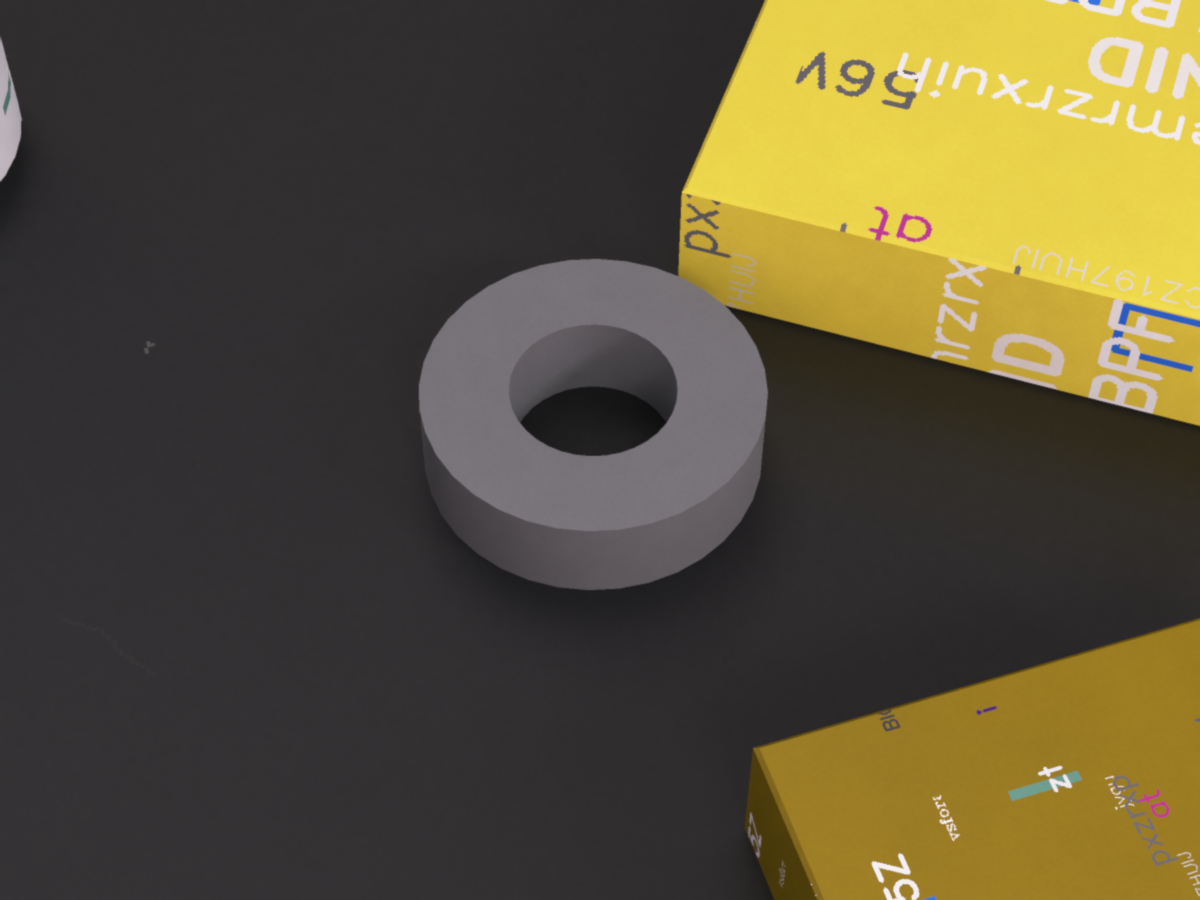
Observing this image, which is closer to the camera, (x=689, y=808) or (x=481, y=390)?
(x=689, y=808)

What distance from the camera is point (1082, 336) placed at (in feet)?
1.50

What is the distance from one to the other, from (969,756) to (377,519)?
0.417 feet

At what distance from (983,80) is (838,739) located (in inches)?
6.20

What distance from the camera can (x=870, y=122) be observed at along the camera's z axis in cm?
47.3

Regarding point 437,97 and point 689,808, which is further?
point 437,97

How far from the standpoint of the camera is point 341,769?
0.42 meters

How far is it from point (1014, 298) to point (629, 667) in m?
0.10

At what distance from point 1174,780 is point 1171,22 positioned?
17.9 centimetres

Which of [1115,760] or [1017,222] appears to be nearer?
[1115,760]

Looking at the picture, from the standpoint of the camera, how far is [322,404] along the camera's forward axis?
0.47 m

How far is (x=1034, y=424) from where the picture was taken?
0.47 meters

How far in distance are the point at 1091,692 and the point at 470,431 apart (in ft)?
0.41

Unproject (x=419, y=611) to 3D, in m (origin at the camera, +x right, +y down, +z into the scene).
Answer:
(-0.034, 0.030, 0.440)

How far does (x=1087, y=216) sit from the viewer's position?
1.501ft

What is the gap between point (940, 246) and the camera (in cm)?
45.3

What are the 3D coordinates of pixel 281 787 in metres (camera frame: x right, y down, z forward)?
(-0.056, 0.060, 0.417)

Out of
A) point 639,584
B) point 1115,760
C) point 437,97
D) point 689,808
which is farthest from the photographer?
point 437,97

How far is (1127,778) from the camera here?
1.265 feet

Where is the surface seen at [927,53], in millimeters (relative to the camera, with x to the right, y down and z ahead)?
(67, -81, 485)

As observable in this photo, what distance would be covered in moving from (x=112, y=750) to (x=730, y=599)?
116 millimetres

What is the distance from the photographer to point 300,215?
50.0 cm

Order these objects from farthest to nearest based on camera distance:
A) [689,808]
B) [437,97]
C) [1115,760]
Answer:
[437,97]
[689,808]
[1115,760]
